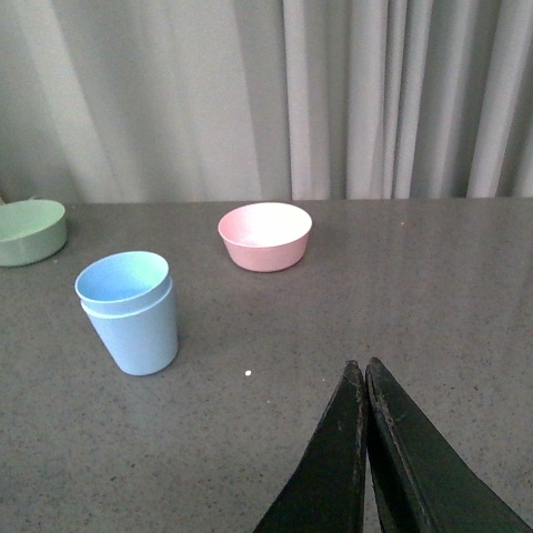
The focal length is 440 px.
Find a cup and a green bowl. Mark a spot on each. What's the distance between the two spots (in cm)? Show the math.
Cup: pixel (124, 289), depth: about 41.8 cm
Green bowl: pixel (29, 243), depth: about 56.3 cm
Gap across the image: about 19.7 cm
Depth gap = 56.3 - 41.8 = 14.5 cm
Total distance = sqrt(gap across the image^2 + depth gap^2) = sqrt(19.7^2 + 14.5^2) = 24.5 cm
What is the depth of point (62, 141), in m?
0.672
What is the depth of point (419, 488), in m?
0.063
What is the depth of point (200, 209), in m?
0.709
